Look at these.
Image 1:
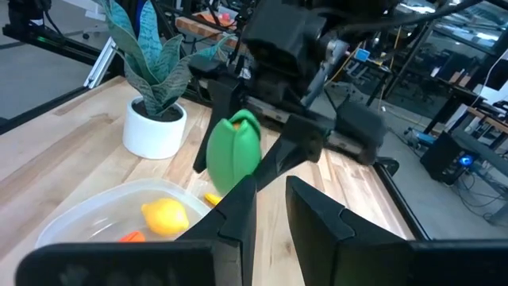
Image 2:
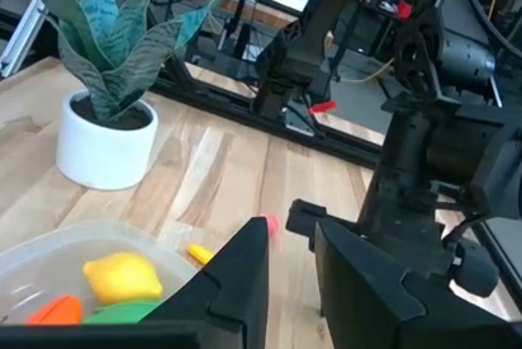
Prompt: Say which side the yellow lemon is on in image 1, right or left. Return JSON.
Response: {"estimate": "left"}

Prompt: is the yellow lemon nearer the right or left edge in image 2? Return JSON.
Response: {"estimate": "left"}

